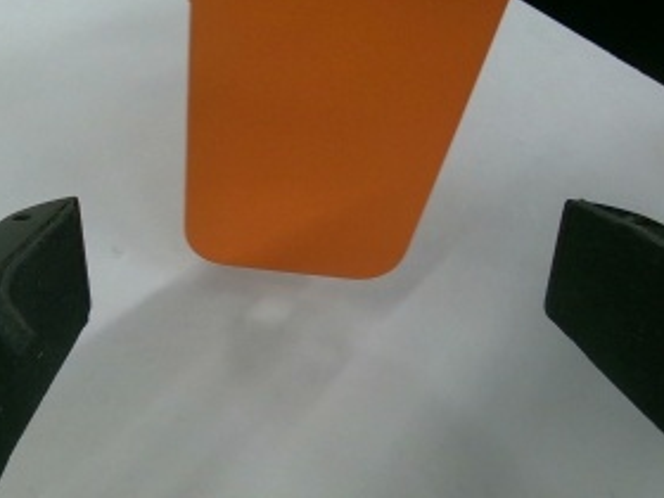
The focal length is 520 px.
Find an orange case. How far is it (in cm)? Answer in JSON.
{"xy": [345, 17], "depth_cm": 12.1}
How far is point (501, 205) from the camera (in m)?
0.26
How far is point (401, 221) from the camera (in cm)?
15.9
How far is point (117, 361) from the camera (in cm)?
16.8
